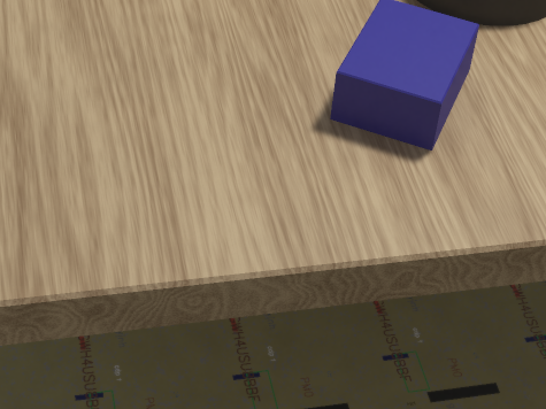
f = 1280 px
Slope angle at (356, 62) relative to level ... 0 deg
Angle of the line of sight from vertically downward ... 46 deg
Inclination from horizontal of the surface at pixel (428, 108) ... 90 deg
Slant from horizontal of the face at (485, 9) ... 90 deg
